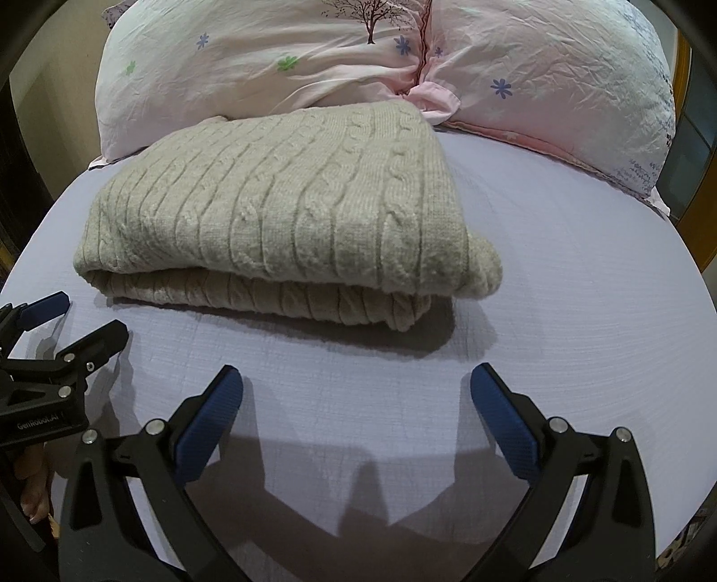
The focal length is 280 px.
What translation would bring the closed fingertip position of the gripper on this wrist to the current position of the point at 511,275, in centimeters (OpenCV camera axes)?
(8.4, -4.7, 0.6)

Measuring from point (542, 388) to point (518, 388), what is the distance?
0.014m

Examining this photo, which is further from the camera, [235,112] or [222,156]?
[235,112]

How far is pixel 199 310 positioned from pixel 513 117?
37.0 centimetres

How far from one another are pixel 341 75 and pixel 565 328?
299mm

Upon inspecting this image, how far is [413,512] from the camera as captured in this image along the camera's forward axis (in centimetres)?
7.4

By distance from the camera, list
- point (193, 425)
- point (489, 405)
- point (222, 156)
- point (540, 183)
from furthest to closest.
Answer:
point (540, 183), point (222, 156), point (489, 405), point (193, 425)

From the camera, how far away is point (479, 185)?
0.186 metres

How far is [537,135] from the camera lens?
25.2 centimetres

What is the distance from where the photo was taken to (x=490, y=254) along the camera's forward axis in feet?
0.290

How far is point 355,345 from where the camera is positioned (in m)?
0.116

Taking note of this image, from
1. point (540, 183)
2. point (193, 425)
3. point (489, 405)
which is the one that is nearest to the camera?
point (193, 425)

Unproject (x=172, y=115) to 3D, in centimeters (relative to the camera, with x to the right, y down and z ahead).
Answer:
(-23.4, -22.4, 23.1)

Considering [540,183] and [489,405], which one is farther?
[540,183]

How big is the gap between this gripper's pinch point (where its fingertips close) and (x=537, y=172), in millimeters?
257

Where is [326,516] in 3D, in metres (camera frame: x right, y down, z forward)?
(-0.012, 0.079, 0.074)

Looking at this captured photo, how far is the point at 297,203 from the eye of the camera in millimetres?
85

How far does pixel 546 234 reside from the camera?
0.515ft

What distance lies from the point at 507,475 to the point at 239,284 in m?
0.139

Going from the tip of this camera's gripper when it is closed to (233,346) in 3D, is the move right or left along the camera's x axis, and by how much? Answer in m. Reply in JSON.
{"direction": "left", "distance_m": 0.057}

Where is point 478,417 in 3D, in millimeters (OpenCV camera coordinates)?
(49, 50, 96)

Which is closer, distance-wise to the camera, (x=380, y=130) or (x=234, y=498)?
(x=234, y=498)

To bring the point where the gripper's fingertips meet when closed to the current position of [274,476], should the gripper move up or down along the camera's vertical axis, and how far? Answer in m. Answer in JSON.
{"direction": "down", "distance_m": 0.032}

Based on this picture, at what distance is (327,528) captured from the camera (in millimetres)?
70

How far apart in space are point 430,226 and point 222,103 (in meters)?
0.310

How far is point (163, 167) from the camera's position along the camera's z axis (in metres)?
0.111

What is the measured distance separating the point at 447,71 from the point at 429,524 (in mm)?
381
